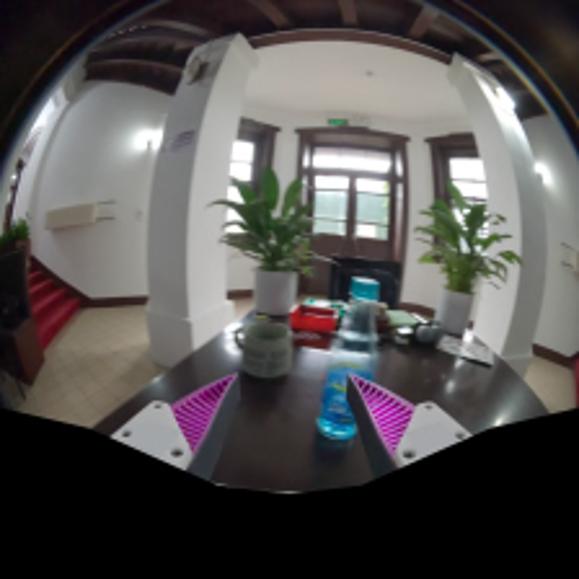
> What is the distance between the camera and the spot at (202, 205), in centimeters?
131.1 cm
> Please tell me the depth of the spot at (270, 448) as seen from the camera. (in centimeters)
28.1 cm
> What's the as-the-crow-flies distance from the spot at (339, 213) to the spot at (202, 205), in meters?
2.763 m
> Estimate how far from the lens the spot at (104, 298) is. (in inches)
93.8 in
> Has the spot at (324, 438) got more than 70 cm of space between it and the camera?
no
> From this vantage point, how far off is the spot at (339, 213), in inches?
141.2 in
